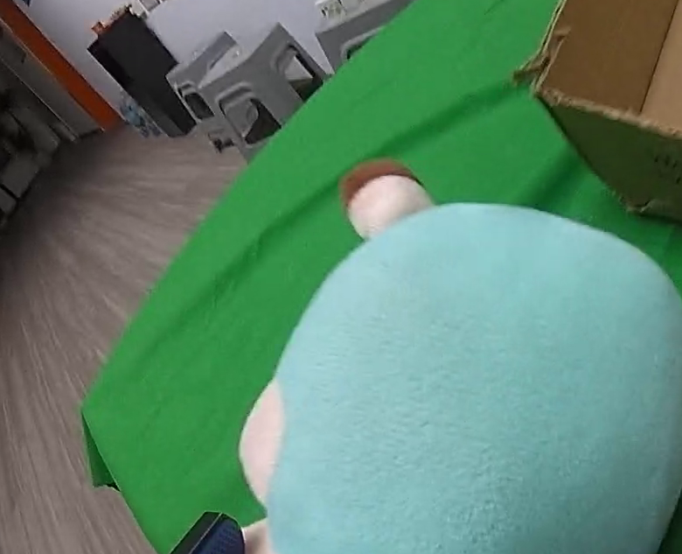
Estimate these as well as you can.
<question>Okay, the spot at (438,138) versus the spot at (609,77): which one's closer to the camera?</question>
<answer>spot at (609,77)</answer>
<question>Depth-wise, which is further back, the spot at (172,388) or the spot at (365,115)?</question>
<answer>spot at (365,115)</answer>
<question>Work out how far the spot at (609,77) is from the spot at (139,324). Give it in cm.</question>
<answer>35.1</answer>
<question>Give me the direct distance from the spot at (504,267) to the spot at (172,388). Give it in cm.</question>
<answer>26.1</answer>
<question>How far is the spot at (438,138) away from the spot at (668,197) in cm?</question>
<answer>16.1</answer>
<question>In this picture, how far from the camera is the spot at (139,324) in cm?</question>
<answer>39.4</answer>
